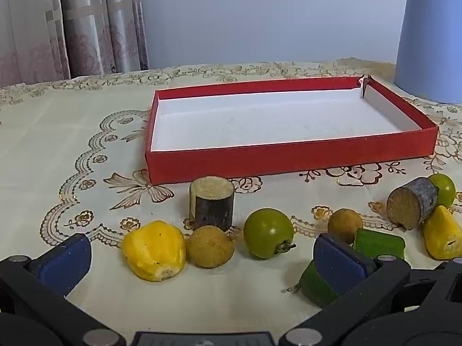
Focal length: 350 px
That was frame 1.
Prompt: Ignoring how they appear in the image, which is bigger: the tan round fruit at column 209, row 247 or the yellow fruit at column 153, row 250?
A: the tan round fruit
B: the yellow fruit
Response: B

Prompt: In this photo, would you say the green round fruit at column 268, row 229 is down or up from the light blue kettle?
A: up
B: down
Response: B

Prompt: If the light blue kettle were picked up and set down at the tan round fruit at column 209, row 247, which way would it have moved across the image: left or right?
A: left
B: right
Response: A

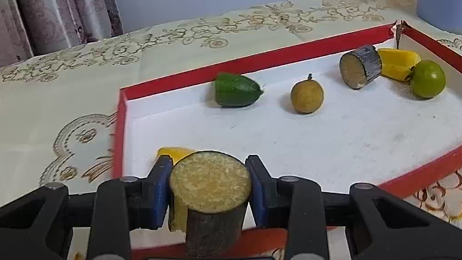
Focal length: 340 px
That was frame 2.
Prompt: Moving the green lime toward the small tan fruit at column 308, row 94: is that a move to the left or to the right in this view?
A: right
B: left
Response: B

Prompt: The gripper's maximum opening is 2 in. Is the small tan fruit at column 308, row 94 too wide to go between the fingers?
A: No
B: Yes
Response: A

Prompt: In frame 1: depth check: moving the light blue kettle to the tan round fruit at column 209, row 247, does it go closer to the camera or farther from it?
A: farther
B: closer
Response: B

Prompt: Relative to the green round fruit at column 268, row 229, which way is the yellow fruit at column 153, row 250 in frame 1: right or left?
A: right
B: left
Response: B

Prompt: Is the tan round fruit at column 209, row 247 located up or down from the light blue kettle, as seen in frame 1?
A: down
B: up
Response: A

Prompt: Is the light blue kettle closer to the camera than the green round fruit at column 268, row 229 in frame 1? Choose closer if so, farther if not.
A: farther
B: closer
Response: A

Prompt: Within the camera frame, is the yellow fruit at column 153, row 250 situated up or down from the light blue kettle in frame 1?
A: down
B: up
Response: A

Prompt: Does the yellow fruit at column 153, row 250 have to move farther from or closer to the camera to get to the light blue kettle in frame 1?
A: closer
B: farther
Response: B

